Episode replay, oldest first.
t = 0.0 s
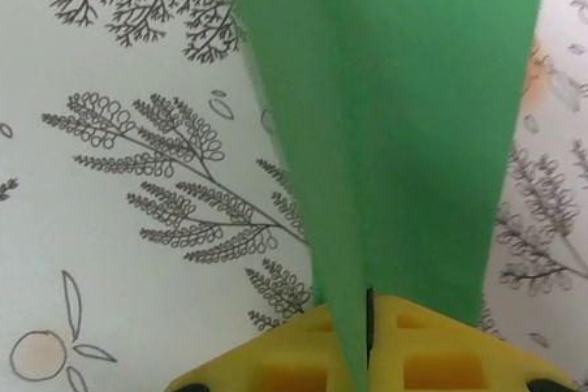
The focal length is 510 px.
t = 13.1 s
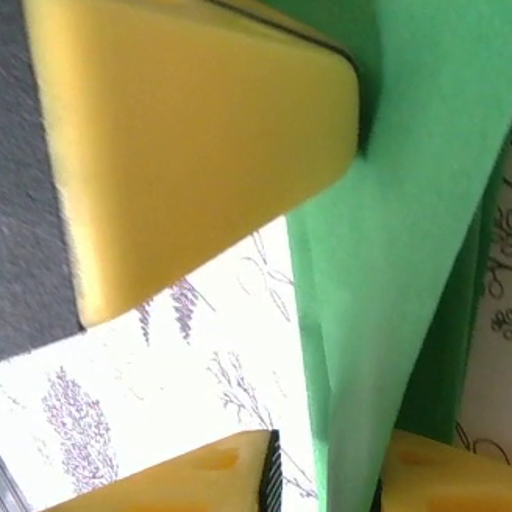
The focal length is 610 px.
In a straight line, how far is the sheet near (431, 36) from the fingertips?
6.3 centimeters.
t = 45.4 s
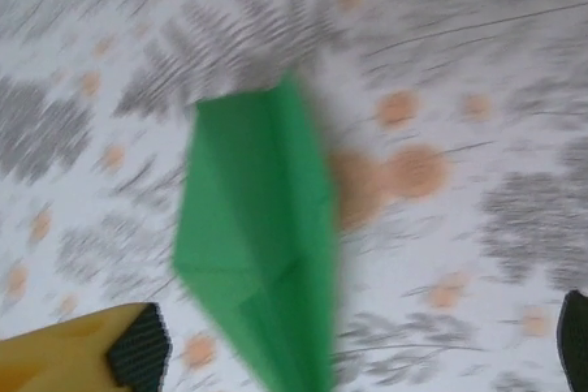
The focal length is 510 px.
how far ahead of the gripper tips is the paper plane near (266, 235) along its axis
14.8 centimeters.
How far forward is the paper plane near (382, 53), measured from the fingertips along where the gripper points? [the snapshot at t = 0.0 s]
4.6 centimeters.
